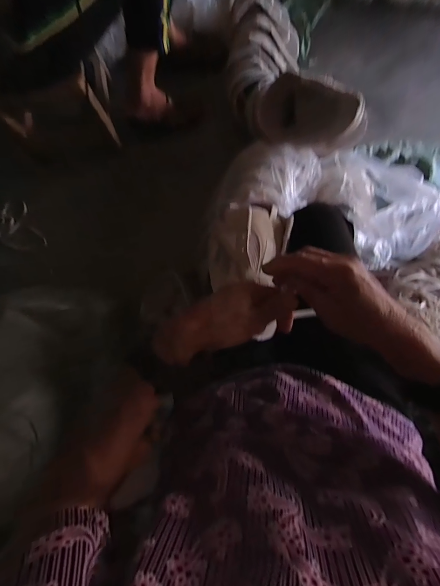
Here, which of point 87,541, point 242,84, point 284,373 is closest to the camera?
point 87,541

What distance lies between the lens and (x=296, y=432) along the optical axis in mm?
278

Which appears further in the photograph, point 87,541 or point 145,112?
point 145,112

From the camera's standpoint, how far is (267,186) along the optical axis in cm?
60.7

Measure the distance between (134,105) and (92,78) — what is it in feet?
0.511

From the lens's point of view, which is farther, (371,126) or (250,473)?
(371,126)

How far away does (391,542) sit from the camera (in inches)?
7.37

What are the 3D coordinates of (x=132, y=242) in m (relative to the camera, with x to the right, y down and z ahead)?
(-0.309, -0.177, 1.002)

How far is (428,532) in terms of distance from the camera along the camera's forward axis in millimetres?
197

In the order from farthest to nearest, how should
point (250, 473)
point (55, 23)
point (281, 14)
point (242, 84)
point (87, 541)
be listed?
point (281, 14) → point (242, 84) → point (55, 23) → point (250, 473) → point (87, 541)

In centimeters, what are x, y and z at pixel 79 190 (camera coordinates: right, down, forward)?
(-45.3, -32.9, 91.1)

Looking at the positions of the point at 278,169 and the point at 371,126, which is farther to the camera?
the point at 371,126

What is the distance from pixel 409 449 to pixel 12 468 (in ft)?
1.559

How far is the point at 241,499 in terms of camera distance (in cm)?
22.4

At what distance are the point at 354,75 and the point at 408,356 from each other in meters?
1.043

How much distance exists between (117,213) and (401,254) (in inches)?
33.58

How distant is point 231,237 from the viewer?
0.440 meters

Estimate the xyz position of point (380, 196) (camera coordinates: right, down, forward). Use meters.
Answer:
(0.430, -0.259, 0.760)

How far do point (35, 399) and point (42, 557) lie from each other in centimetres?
29.6

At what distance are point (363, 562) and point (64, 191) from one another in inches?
41.40

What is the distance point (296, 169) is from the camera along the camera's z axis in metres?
0.628

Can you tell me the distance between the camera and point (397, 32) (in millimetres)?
875

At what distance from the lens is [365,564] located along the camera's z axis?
0.180 meters
